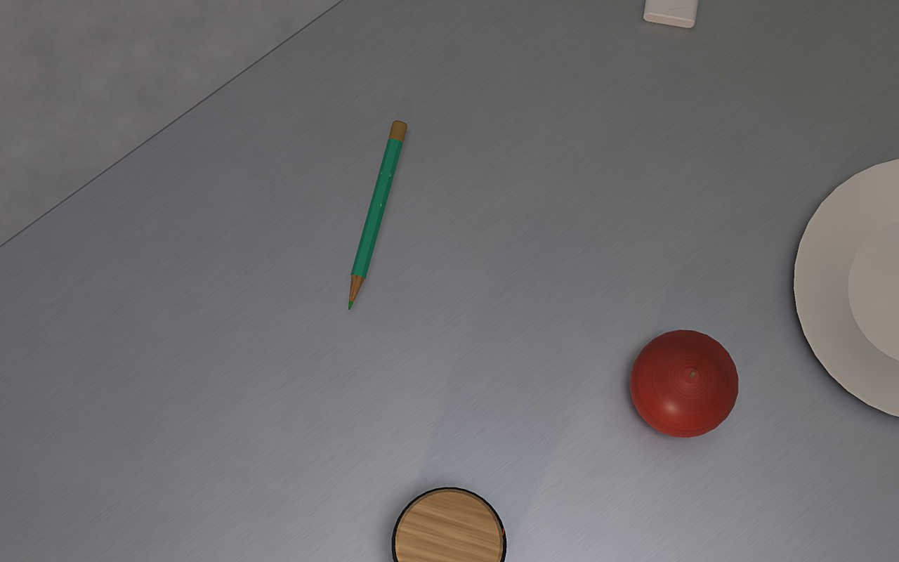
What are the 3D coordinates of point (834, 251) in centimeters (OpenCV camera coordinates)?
(26.5, -2.1, 118.3)

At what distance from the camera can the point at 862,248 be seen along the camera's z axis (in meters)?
1.190

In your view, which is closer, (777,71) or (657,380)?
(657,380)

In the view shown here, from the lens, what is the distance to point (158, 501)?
1.156 meters

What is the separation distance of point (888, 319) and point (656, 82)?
231 mm

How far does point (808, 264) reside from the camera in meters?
1.176

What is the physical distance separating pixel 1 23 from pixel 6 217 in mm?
226

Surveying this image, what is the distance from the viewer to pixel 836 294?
117.9cm

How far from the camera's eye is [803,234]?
3.868 feet

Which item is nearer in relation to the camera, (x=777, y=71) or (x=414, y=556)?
(x=414, y=556)

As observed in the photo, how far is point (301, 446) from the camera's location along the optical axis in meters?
1.164

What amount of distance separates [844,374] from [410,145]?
33.8 cm

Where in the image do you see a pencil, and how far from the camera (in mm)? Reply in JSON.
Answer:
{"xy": [376, 208], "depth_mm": 1188}

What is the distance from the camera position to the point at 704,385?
1.109 metres

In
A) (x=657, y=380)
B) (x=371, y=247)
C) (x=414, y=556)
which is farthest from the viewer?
(x=371, y=247)

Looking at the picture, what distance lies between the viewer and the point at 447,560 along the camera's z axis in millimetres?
1041

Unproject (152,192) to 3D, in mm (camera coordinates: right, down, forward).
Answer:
(-207, -62, 1200)

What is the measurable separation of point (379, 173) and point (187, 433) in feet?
0.732
